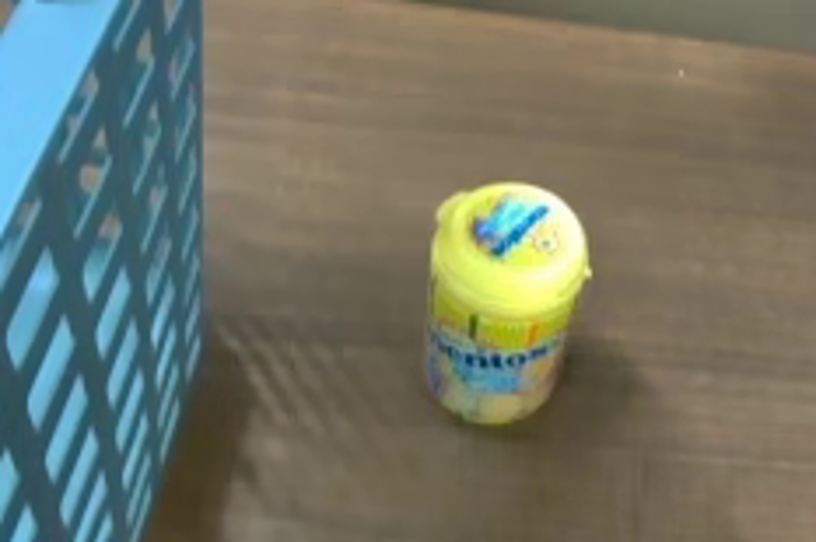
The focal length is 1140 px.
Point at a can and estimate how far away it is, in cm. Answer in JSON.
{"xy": [506, 243], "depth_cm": 40.6}
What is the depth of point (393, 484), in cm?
45.5
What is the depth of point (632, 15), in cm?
64.4
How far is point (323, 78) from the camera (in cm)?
59.4
